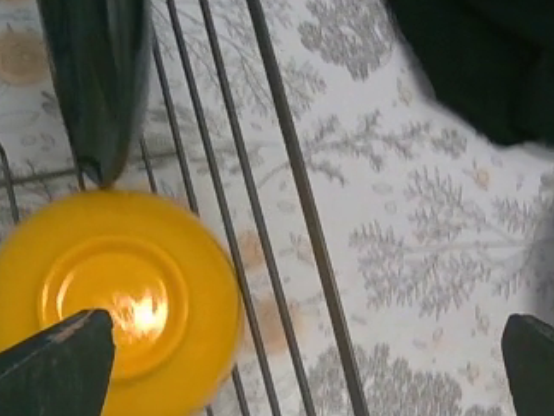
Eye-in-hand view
Q: Please tell me the depth of pixel (x=542, y=389) as seen from the camera. Measure in m. Format: JSON
A: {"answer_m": 0.122}
Q: Pick the farther one: pixel (x=115, y=106) or pixel (x=553, y=317). Format: JSON
A: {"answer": "pixel (x=553, y=317)"}
Q: What's the z-distance of pixel (x=445, y=31) from the camera (m)? Format: JSON
A: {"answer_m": 0.382}
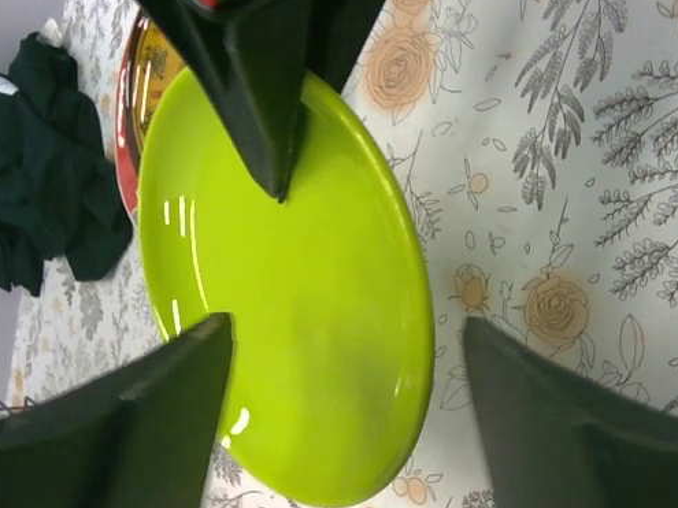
Q: Please tell me the depth of pixel (x=452, y=158) as seen from the camera. Measure in m. Format: JSON
A: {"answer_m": 0.249}
Q: Pick the farther one: pixel (x=536, y=58) or pixel (x=329, y=338). Format: JSON
A: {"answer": "pixel (x=536, y=58)"}
Q: What's the z-distance of pixel (x=11, y=426) from the camera (m)? Format: JSON
A: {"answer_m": 0.073}
